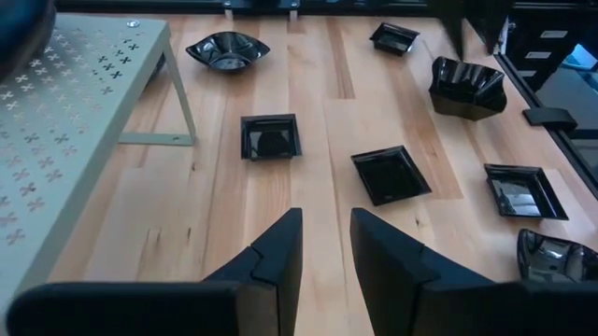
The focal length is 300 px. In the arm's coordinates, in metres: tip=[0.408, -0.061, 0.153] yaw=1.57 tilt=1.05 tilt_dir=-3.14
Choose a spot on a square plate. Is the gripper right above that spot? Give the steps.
Square plate: at (271, 137)
Where the gripper would land: (318, 329)
Offset right in the picture ≈ -0.044 m
Offset up in the picture ≈ 0.188 m
Picture right, in the arm's axes = (cos(yaw), sin(yaw)) = (cos(1.57), sin(1.57)) = (0.001, 1.000)
Picture up, in the arm's axes = (-sin(yaw), cos(yaw)) = (-1.000, 0.001)
Move = offset right × picture right + offset up × picture up = -0.044 × (0.001, 1.000) + 0.188 × (-1.000, 0.001) = (-0.188, -0.044) m
Target = tip + move = (0.408, -0.061) + (-0.188, -0.044) = (0.220, -0.105) m
Length of the move = √((-0.188)² + (-0.044)²) = 0.193 m
Lined up (within 0.02 m)? 0.193 ≥ 0.02, so no
